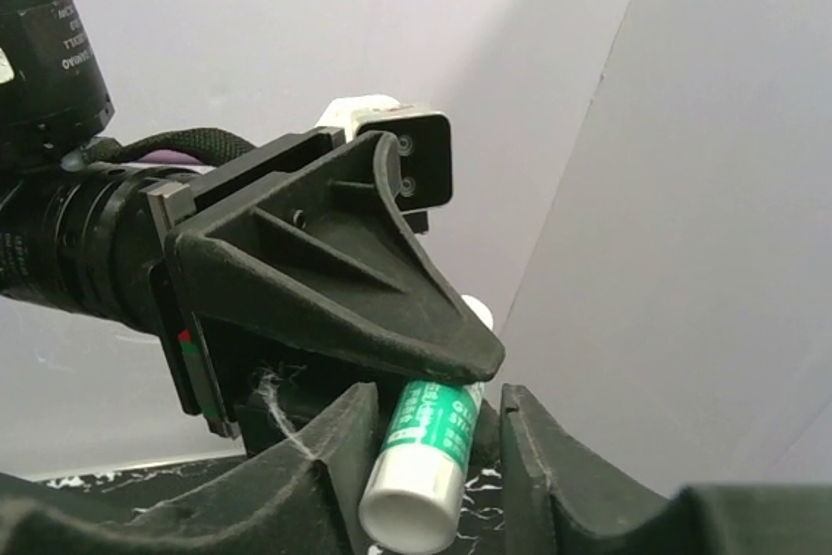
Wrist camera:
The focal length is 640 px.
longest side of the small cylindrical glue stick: 37 millimeters
